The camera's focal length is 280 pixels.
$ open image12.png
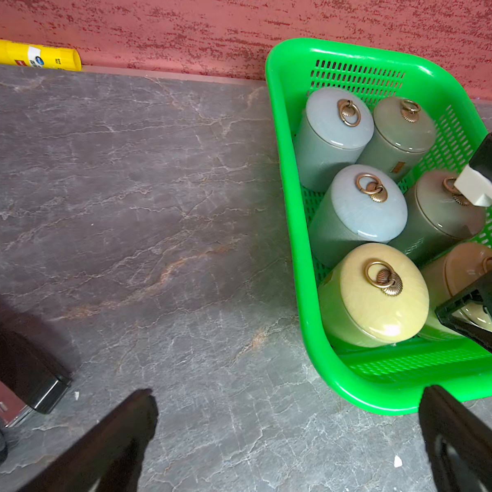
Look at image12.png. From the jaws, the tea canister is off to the right as seen in the photo.
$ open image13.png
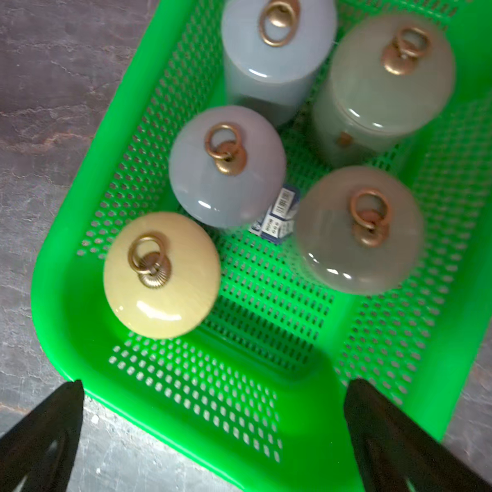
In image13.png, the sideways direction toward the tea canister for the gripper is left.
